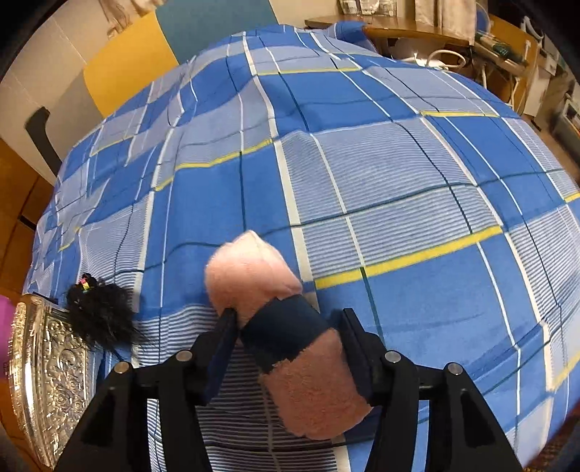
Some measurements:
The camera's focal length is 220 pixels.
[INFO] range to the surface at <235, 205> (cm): 19.1
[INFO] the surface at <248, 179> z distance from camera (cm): 20.0
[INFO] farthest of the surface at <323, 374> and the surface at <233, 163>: surface at <233, 163>
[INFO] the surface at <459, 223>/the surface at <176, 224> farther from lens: surface at <176, 224>
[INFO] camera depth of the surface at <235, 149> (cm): 22.6
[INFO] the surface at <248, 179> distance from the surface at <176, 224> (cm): 8.3
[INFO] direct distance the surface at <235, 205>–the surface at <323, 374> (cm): 15.4
